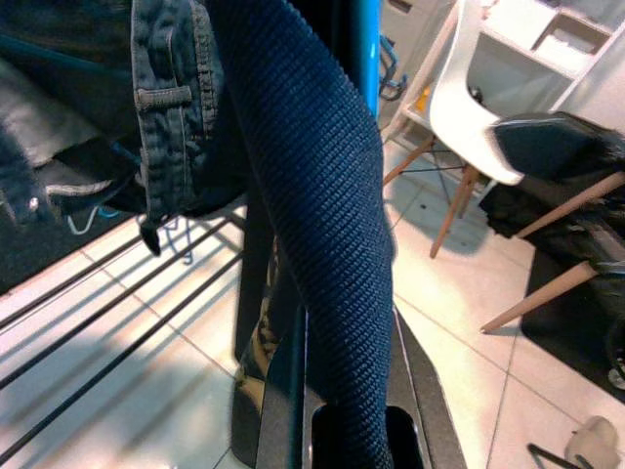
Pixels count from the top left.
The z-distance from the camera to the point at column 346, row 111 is 6.3 cm.
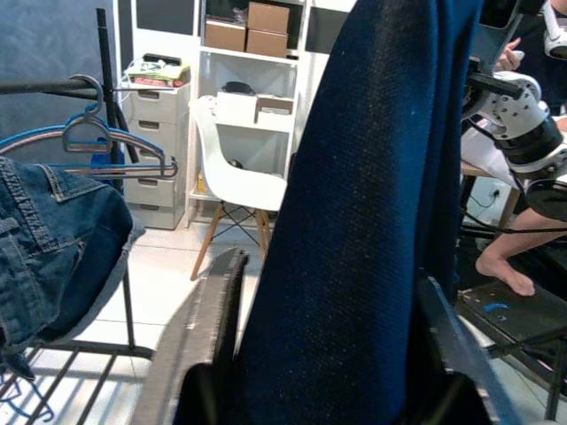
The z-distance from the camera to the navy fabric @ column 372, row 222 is 6.6 cm.
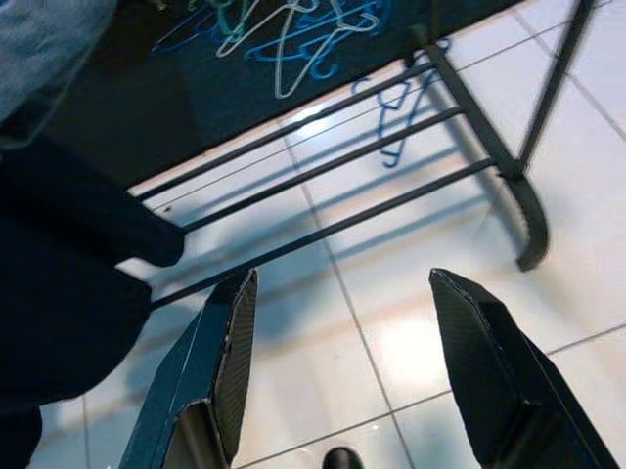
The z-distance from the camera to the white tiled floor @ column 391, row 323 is 62.9 cm.
